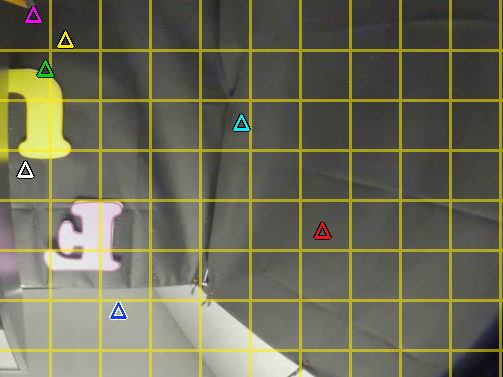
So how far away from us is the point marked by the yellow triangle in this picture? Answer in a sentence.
The point marked by the yellow triangle has a depth from the camera of 631 millimeters.

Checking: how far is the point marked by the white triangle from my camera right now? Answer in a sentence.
Measured from the camera, the point marked by the white triangle is 712 millimeters away.

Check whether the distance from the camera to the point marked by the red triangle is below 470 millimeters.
No.

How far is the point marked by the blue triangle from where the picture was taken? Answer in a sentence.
Seen from the camera, the point marked by the blue triangle lies at a depth of 2533 millimeters.

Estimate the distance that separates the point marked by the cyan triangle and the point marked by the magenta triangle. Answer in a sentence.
Measured in 3D, the distance from the point marked by the cyan triangle to the point marked by the magenta triangle is 767 millimeters.

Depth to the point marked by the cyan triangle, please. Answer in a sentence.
The point marked by the cyan triangle sits 950 millimeters from the camera.

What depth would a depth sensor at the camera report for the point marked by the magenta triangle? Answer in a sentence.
Relative to the camera, the point marked by the magenta triangle sits at a depth of 541 millimeters.

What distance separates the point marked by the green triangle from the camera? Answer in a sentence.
Seen from the camera, the point marked by the green triangle lies at a depth of 631 millimeters.

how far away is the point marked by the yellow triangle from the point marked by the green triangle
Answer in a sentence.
Measured point to point, the point marked by the green triangle and the point marked by the yellow triangle are 119 millimeters apart.

